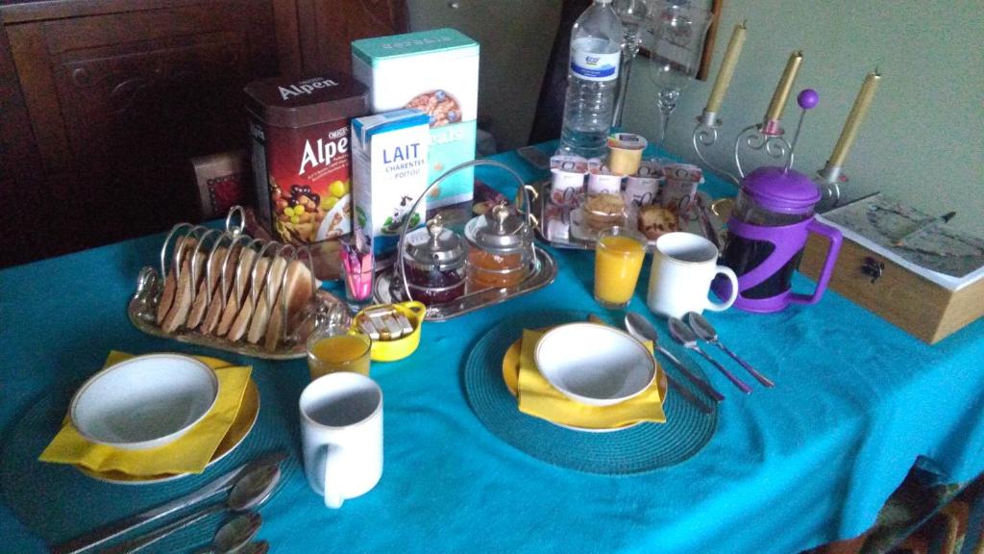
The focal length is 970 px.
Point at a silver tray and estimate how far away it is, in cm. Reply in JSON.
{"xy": [283, 351], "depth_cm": 143.4}
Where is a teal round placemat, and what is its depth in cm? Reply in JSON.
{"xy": [578, 442], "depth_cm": 131.7}
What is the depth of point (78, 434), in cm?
123.7
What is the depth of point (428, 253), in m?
1.548
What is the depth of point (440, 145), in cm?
172.6
